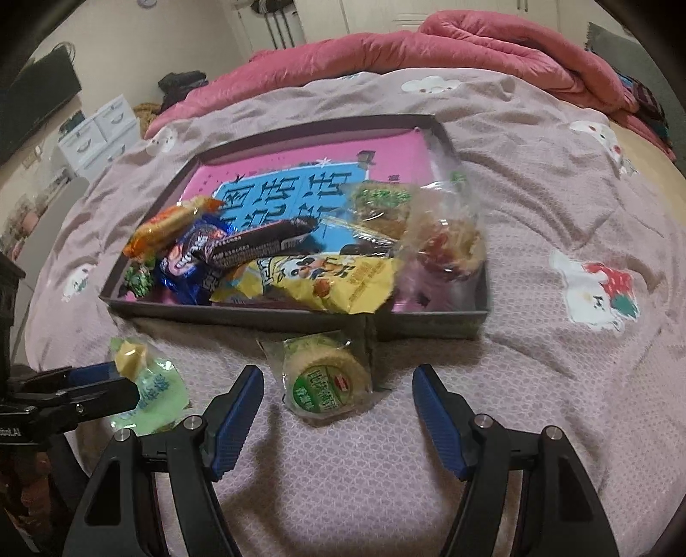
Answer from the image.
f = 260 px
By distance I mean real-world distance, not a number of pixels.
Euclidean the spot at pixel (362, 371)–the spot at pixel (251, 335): 74 mm
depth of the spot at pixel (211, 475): 57 mm
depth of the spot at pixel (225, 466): 64 mm
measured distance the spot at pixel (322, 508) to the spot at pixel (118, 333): 218 mm
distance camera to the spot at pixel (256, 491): 103 mm
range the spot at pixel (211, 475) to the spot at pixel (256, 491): 65 mm
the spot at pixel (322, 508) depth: 94 mm
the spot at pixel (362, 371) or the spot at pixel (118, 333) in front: the spot at pixel (362, 371)
